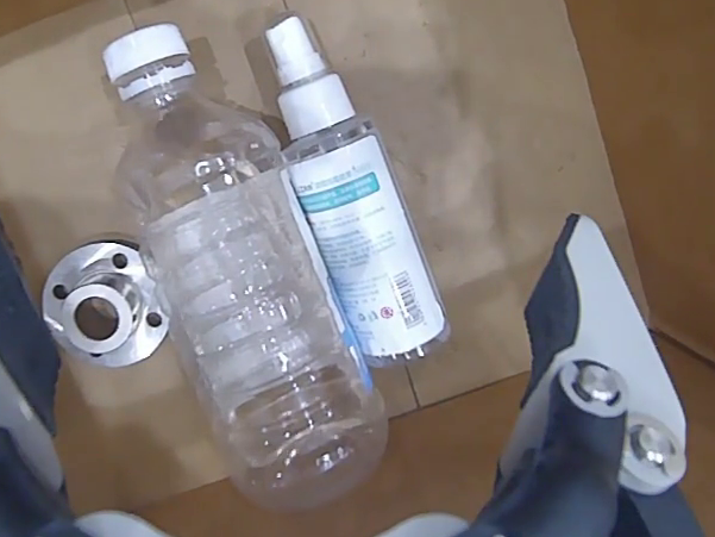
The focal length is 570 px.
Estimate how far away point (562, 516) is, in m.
0.065
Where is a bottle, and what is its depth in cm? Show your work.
Position in the image: (336, 158)
Endpoints: (302, 208), (390, 173)
Span in the image = sqrt((390 - 302)**2 + (208 - 173)**2) = 95 px
Real span ~ 3.3 cm
Distance from the camera = focal length * real span / span in the image = 570 * 3.3 / 95 = 19.8 cm
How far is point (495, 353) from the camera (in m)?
0.250
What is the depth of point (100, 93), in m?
0.235
